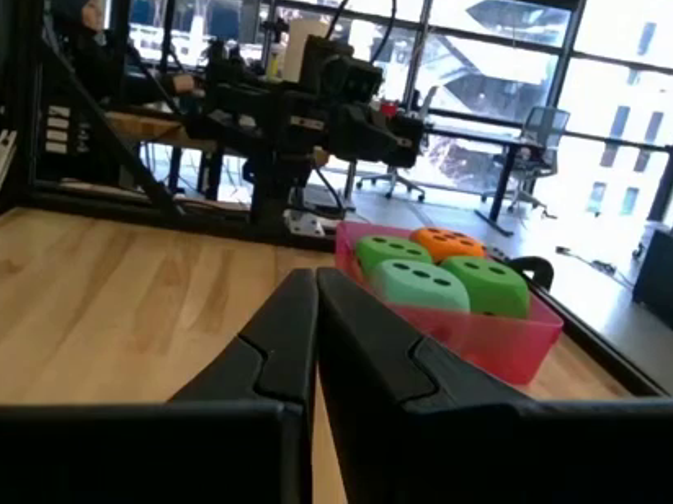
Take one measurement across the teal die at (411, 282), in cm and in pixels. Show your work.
Real size ≈ 8.9 cm
Endpoints: (370, 277), (467, 290)
Size in the image = √((467 − 370)² + (290 − 277)²) = 98 px
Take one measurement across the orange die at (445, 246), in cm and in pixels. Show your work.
Real size ≈ 8.0 cm
Endpoints: (416, 242), (485, 252)
Size in the image = √((485 − 416)² + (252 − 242)²) = 70 px
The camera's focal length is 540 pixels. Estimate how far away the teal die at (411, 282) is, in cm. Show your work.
Depth = focal length × real size ÷ size in the image = 540 × 8.9 ÷ 98 = 49.0 cm
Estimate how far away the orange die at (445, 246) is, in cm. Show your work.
Depth = focal length × real size ÷ size in the image = 540 × 8.0 ÷ 70 = 61.7 cm
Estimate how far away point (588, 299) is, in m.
3.334
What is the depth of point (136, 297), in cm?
54.9
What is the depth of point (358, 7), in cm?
474.7
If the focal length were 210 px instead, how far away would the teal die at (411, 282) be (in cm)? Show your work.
Depth = focal length × real size ÷ size in the image = 210 × 8.9 ÷ 98 = 19.1 cm
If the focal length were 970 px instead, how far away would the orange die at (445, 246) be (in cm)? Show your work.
Depth = focal length × real size ÷ size in the image = 970 × 8.0 ÷ 70 = 110.9 cm
